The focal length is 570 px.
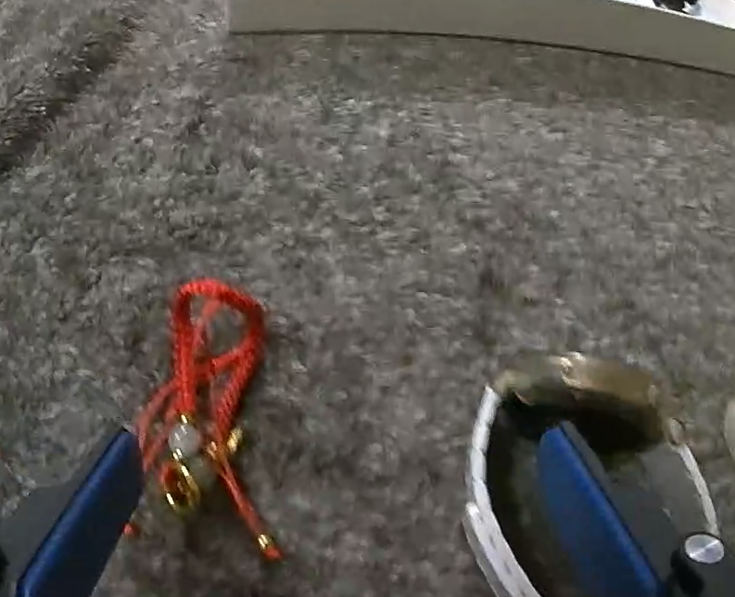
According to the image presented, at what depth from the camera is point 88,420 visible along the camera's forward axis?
0.14 metres

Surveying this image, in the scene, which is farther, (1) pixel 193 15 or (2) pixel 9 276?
(1) pixel 193 15

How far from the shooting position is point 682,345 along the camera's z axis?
0.554 feet

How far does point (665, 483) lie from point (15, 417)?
6.61 inches

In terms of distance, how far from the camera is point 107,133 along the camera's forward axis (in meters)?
0.20

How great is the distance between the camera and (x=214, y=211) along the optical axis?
185 mm

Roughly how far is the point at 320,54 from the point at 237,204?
0.343ft

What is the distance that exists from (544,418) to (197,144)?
155 mm

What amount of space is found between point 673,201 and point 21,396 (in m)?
0.24

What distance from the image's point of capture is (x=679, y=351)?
167mm

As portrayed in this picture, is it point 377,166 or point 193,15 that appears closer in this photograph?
point 377,166

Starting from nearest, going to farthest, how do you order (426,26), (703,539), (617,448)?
(703,539), (617,448), (426,26)

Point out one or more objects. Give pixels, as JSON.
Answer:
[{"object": "red cord charm", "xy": [205, 397]}, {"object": "white bangle", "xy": [481, 514]}]

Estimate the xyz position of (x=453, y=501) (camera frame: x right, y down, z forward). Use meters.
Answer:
(0.022, 0.050, 0.135)

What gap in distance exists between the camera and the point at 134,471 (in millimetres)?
106

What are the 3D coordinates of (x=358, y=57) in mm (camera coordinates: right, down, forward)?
(-3, -111, 248)

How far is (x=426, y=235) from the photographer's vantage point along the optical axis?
0.19m

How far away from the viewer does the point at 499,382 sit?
0.426 ft
